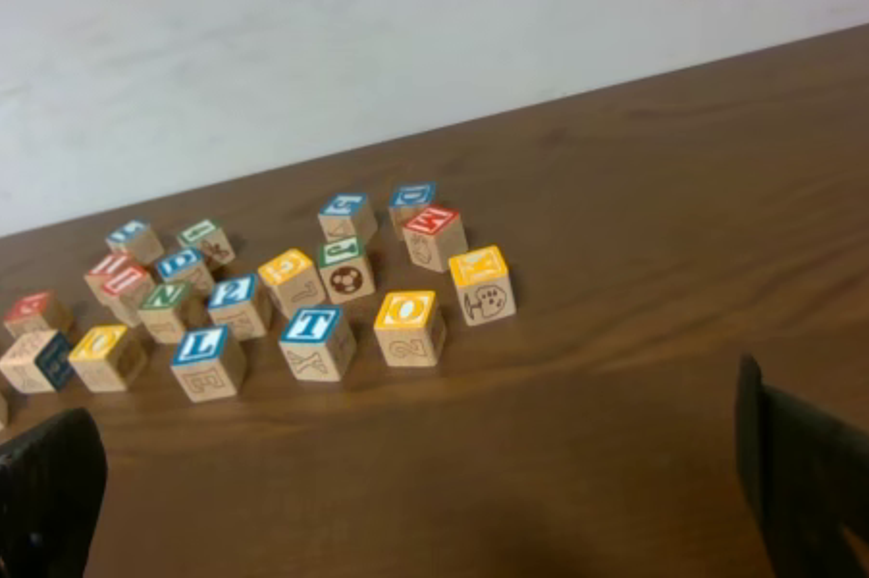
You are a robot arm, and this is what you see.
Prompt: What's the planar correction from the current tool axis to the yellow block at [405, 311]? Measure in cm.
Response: left 0.2cm / down 11.3cm

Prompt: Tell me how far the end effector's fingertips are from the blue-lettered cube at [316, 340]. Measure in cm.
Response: around 25.2cm

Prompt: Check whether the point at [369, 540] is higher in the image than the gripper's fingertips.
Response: no

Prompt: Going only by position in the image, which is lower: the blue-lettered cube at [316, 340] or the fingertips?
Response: the fingertips

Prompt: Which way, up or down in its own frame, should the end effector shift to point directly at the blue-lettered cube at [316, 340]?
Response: down

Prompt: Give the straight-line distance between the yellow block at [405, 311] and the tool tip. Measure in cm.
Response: around 24.8cm

